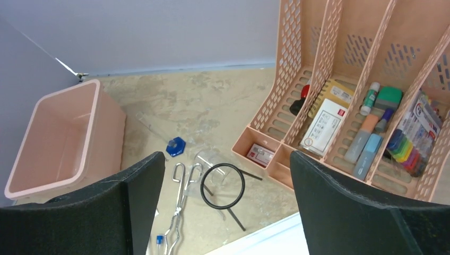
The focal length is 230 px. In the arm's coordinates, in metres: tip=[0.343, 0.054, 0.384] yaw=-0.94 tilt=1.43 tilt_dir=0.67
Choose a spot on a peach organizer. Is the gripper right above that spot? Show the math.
Peach organizer: at (356, 42)
Where the gripper would land: (281, 228)
Gap right in the image ≈ 0.200 m
Gap up in the image ≈ 0.325 m
Image right, in the arm's axes = (cos(yaw), sin(yaw)) = (cos(-0.94), sin(-0.94)) = (0.590, -0.808)
Image up, in the arm's axes = (-sin(yaw), cos(yaw)) = (0.808, 0.590)
Move = gap right · image right + gap up · image up = 0.200 · (0.590, -0.808) + 0.325 · (0.808, 0.590) = (0.381, 0.030) m
Goal = tip + move = (0.343, 0.054) + (0.381, 0.030) = (0.724, 0.084) m
Length of the move = √(0.381² + 0.030²) = 0.382 m
Lined up (within 0.02 m)? 0.382 ≥ 0.02, so no
